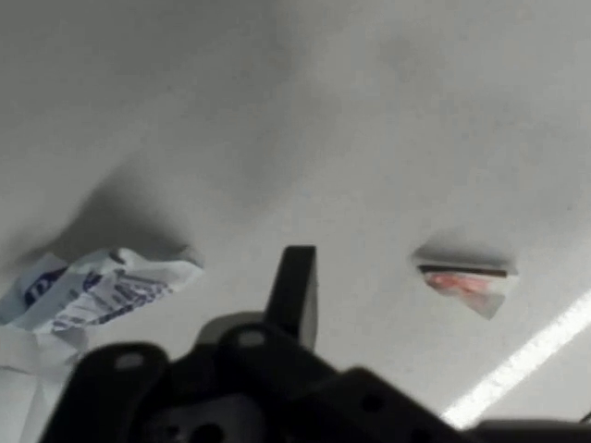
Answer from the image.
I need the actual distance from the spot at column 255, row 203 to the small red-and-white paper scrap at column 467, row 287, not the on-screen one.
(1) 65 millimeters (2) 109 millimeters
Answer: (1)
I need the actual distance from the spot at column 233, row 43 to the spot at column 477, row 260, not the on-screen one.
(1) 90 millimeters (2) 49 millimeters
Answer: (1)
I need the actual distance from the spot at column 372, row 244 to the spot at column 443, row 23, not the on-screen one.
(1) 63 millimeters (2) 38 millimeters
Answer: (1)
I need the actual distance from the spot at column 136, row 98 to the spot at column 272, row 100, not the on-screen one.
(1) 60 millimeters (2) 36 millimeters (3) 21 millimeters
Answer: (2)
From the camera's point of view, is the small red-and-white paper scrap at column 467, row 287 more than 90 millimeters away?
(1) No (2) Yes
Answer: (2)
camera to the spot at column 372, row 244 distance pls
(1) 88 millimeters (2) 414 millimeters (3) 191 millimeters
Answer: (3)
